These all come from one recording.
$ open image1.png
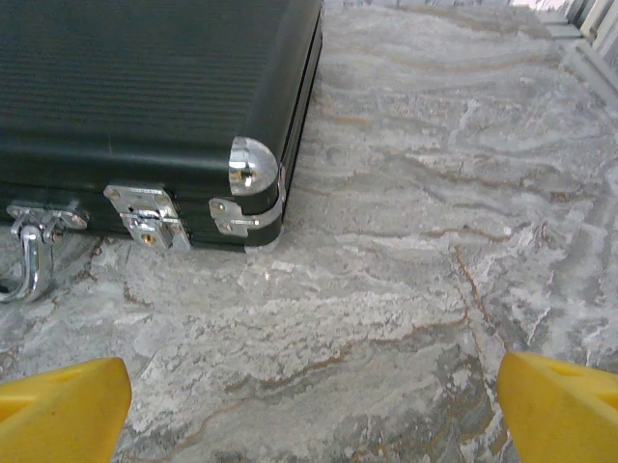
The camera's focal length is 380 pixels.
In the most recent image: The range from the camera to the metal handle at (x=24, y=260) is 0.161m.
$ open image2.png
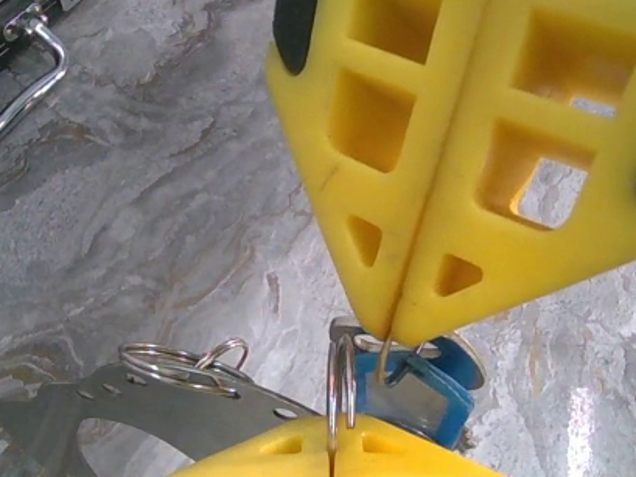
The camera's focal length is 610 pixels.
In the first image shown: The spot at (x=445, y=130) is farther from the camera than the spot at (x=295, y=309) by 0.077m.
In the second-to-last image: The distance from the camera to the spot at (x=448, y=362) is 0.154m.
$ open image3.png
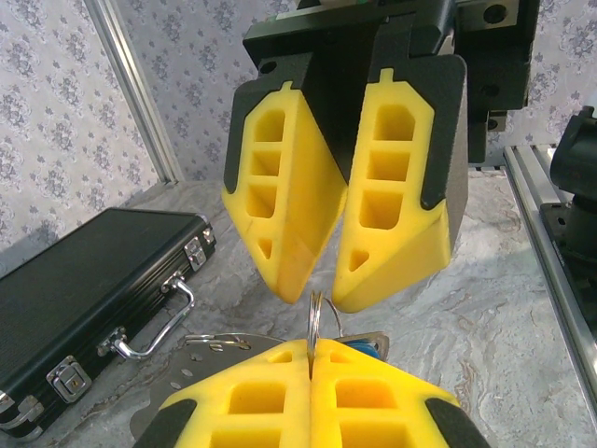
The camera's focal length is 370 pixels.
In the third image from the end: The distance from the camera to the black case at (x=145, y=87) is 0.163m.
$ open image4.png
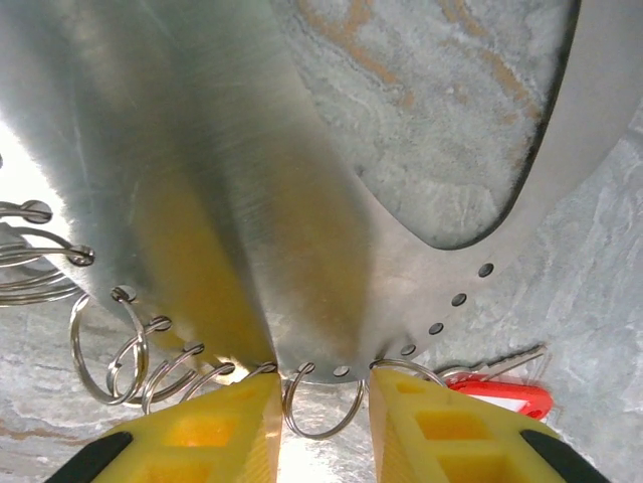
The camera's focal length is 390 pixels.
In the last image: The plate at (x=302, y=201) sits 0.077m from the camera.
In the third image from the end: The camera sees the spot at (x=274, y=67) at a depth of 0.075m.
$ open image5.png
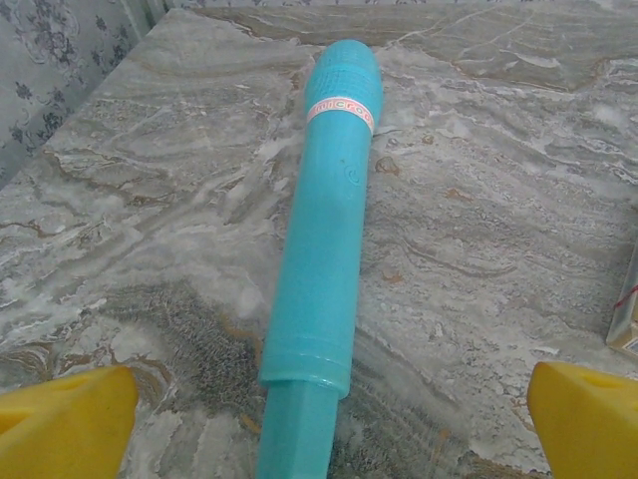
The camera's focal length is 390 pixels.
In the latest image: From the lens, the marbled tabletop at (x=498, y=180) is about 0.210m away.
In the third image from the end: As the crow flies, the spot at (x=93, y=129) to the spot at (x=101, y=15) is 0.221m.
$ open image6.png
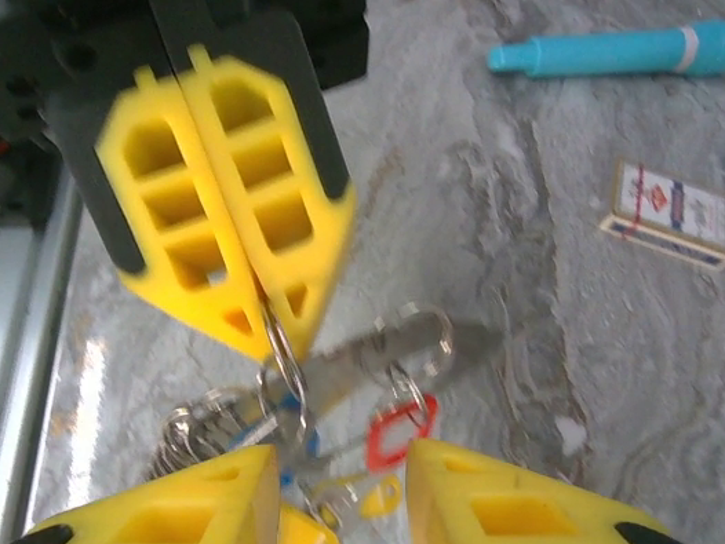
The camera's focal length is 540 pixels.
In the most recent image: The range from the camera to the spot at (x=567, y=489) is 0.074m.
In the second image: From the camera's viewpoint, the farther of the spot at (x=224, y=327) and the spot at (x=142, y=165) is the spot at (x=142, y=165).
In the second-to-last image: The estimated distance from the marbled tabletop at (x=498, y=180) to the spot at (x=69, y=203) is 0.246m.
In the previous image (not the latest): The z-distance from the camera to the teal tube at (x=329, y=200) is 0.168m.
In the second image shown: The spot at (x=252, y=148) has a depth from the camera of 0.368m.
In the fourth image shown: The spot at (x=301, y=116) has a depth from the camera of 0.069m.
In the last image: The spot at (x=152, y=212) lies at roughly 0.105m from the camera.
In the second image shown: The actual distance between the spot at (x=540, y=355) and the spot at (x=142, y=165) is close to 0.241m.
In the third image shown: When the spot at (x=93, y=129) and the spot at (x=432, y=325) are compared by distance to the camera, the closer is the spot at (x=432, y=325).
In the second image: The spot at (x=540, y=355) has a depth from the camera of 0.293m.
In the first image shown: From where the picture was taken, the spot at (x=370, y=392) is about 0.147m away.
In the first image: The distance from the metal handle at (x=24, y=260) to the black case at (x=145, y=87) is 0.091m.
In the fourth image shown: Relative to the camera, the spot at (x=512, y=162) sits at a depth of 0.082m.
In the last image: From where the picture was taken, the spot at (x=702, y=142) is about 0.455m away.
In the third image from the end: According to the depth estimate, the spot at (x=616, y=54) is 0.074m from the camera.
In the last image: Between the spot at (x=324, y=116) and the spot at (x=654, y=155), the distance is 0.417m.
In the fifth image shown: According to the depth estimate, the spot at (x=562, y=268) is 0.173m from the camera.
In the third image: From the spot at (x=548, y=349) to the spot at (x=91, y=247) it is 0.519m.
